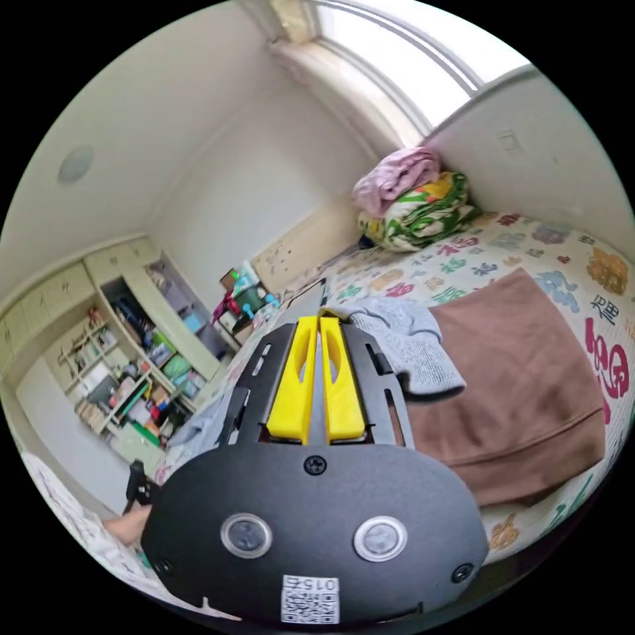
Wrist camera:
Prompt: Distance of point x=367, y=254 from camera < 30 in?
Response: no

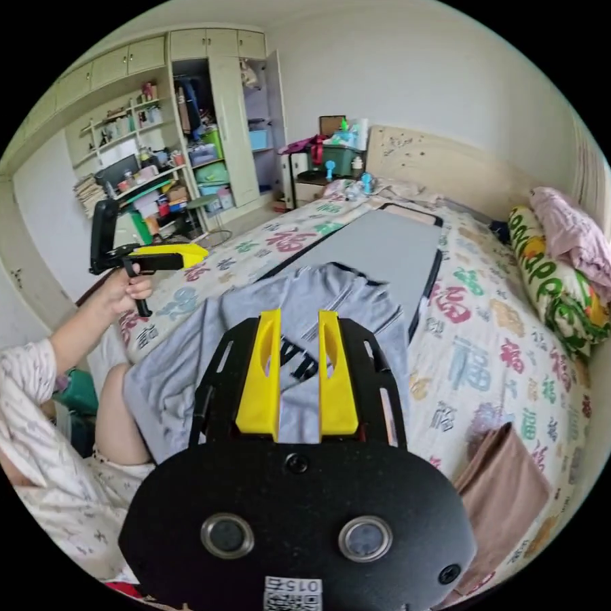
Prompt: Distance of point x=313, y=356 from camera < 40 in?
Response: yes

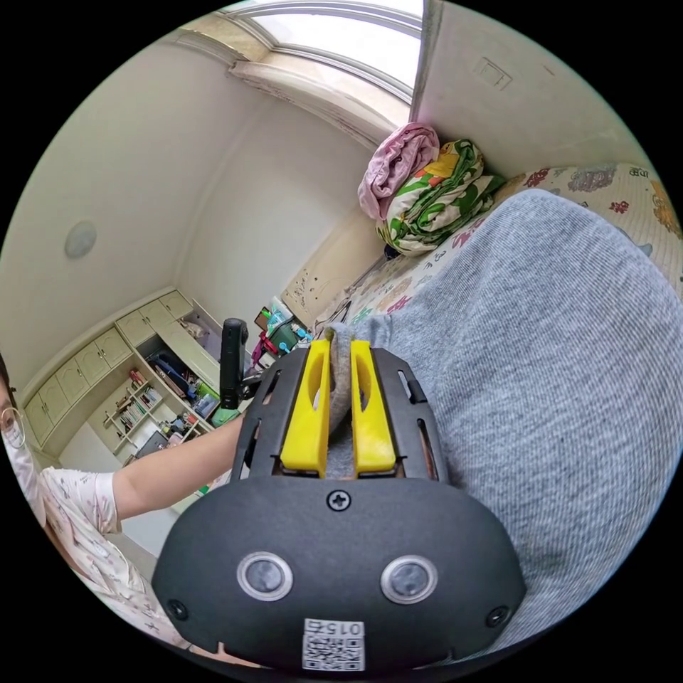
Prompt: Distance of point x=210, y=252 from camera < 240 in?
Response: yes

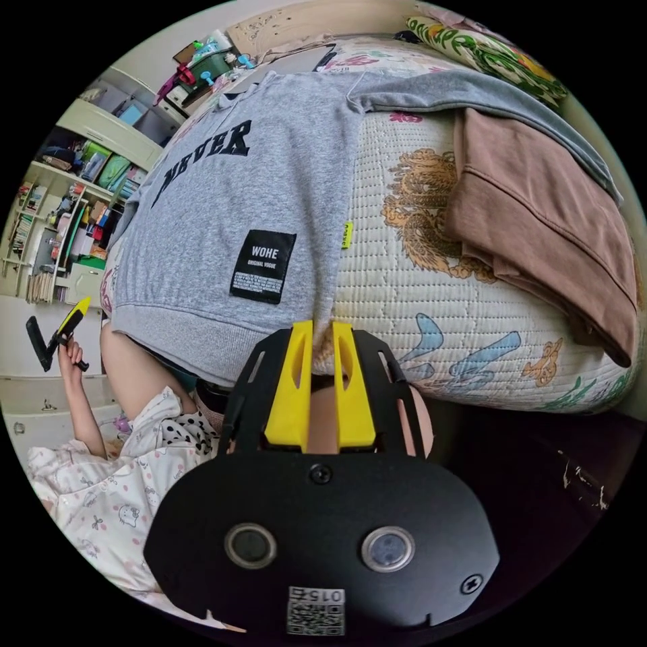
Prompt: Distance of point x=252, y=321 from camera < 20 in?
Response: yes

